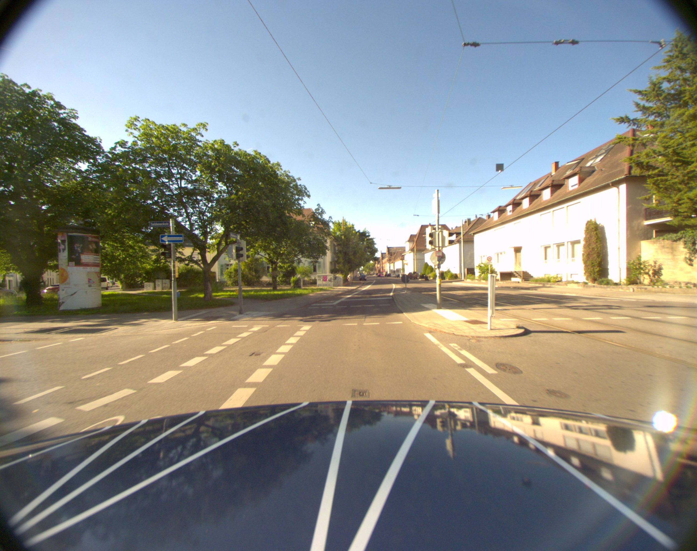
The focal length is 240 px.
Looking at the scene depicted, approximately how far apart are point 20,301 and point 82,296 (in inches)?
471

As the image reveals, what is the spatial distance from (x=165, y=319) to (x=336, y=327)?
7.22m

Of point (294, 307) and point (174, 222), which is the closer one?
point (294, 307)

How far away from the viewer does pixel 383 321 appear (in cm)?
847

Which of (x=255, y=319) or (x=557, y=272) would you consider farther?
(x=557, y=272)

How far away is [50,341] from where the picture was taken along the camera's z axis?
23.0ft

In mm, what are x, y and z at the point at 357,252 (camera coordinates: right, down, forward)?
(1290, -4235, 39841)

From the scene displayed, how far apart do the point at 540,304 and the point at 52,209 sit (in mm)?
27852

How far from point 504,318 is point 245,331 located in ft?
28.0

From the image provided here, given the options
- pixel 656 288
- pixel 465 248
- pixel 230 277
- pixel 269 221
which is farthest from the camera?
pixel 465 248

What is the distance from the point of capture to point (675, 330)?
6.23 metres

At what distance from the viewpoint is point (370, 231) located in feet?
167

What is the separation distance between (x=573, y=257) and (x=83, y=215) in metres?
35.2

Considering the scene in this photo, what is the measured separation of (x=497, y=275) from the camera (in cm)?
3136

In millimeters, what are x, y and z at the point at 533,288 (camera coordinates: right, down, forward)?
(15637, 839, 20850)

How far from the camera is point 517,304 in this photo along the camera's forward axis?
37.1ft

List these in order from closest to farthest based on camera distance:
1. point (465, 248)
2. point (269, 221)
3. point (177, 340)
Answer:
point (177, 340)
point (269, 221)
point (465, 248)

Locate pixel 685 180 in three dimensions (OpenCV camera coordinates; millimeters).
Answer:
(18090, -5258, 13195)

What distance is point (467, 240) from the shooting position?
44510mm

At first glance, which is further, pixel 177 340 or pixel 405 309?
pixel 405 309

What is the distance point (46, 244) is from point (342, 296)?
18.7 meters

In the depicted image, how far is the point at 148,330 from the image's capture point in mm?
8188

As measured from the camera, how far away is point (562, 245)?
22773 millimetres
